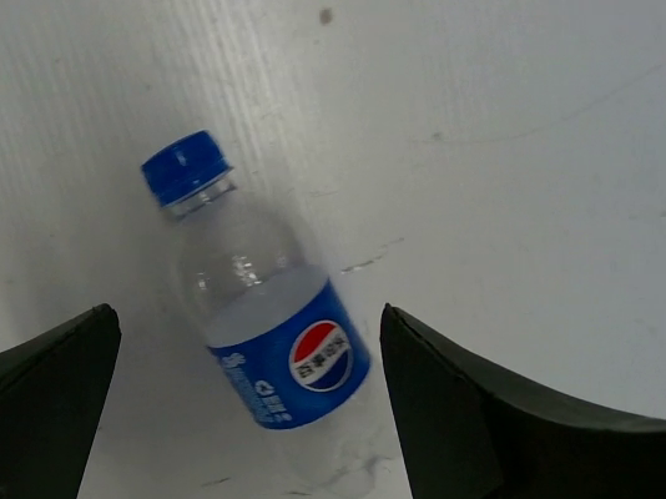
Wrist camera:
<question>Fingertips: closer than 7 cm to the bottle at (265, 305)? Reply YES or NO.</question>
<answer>YES.</answer>
